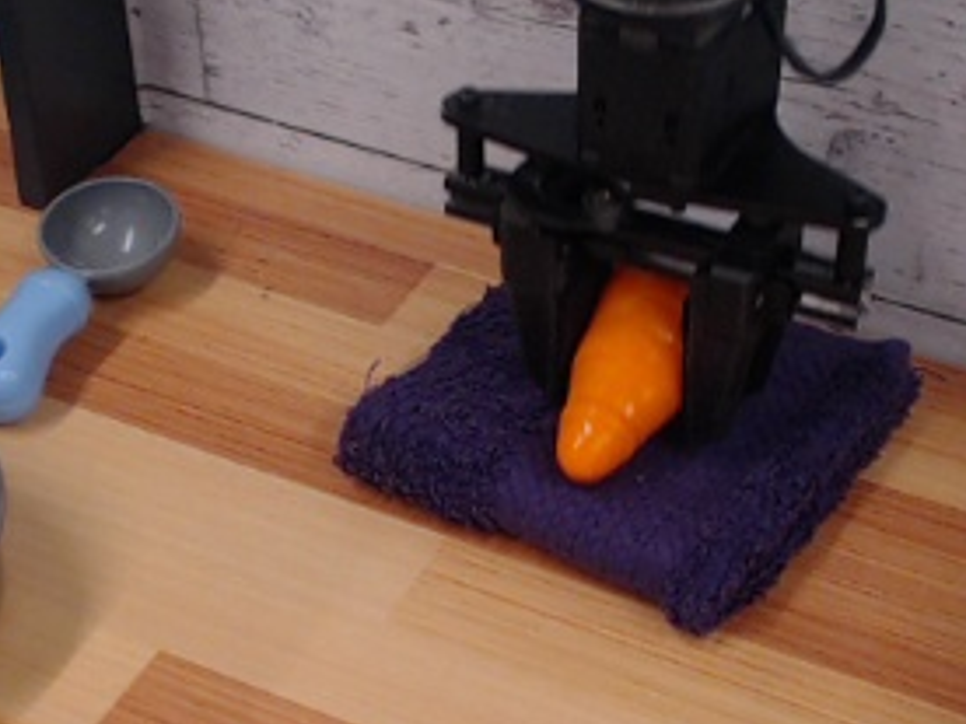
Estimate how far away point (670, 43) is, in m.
0.43
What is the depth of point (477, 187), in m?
0.49
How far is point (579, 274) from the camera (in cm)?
49.6
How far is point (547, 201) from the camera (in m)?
0.47
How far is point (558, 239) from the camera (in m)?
0.48
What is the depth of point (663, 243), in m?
0.47
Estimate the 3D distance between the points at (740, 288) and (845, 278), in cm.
2.3
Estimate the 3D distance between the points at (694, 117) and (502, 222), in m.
0.06
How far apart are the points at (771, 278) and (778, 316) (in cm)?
1.5
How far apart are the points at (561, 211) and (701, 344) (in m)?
0.04
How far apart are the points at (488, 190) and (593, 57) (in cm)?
5.3
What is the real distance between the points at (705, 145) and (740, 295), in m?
0.03
